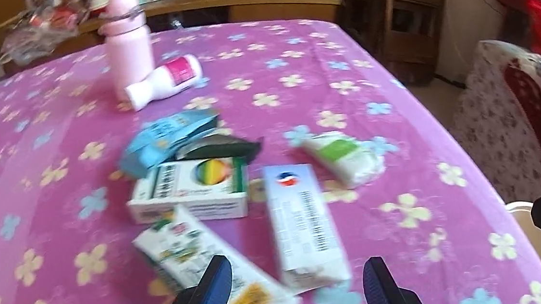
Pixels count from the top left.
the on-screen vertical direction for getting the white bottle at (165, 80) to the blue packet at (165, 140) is down
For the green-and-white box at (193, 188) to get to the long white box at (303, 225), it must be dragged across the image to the right.
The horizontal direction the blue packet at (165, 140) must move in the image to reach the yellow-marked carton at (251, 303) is right.
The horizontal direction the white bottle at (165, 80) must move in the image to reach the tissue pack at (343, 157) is right.
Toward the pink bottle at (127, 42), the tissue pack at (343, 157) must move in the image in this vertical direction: up.
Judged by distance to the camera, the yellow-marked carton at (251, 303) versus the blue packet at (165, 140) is closer.
